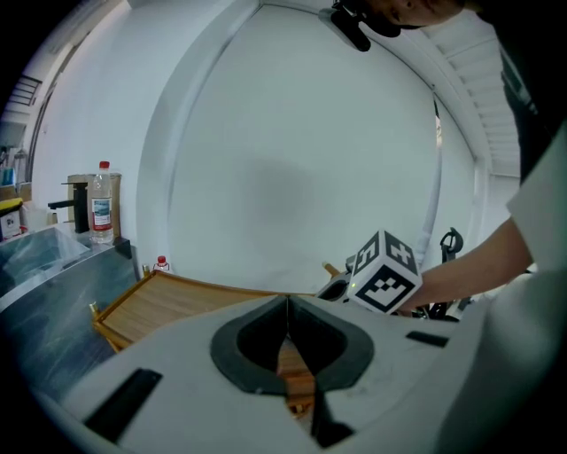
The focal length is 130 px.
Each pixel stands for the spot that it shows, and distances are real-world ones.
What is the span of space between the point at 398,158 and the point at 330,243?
2.334ft

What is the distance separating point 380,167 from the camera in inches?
24.69

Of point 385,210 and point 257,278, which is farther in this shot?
point 385,210

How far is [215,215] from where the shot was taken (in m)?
0.515

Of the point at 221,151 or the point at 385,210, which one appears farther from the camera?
the point at 385,210

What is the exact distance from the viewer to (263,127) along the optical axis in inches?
18.94

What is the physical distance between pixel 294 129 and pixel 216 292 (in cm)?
71.0

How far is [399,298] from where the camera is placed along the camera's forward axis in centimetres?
11.3

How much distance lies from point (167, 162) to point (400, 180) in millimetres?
1251

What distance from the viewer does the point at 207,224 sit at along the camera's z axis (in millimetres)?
514

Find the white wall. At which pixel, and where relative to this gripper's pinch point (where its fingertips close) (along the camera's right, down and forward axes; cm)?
[292,160], offset (2.6, -33.2, 42.4)

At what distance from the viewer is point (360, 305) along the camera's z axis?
0.153 meters

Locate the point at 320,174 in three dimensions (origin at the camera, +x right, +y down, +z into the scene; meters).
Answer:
(0.160, -0.235, 0.570)

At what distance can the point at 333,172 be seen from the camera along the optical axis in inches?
22.83

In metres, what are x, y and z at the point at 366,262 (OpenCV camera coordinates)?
(0.098, 0.043, 0.143)

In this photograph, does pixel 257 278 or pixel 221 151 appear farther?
pixel 257 278

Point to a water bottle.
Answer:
(104, 204)

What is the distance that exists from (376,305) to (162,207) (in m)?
0.692

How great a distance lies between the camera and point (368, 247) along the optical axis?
0.160 metres
